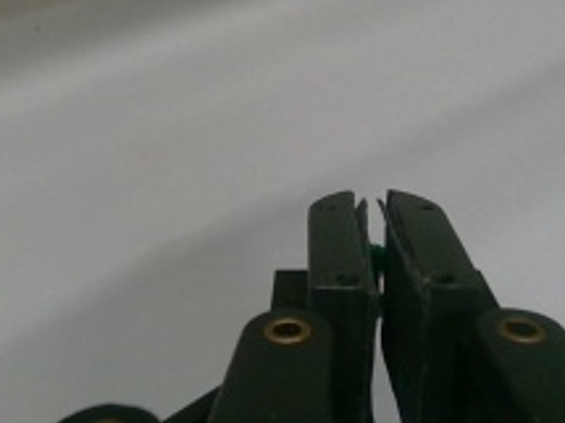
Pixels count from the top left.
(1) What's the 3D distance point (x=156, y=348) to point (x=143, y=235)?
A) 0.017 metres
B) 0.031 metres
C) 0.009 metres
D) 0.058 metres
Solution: B)
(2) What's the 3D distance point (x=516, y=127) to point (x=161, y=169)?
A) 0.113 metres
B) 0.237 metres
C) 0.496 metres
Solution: A)
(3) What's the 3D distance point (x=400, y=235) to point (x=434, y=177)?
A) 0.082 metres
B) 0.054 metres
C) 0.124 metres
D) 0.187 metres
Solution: A)
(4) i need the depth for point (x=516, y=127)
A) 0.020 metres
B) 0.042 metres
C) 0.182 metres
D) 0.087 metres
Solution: C)
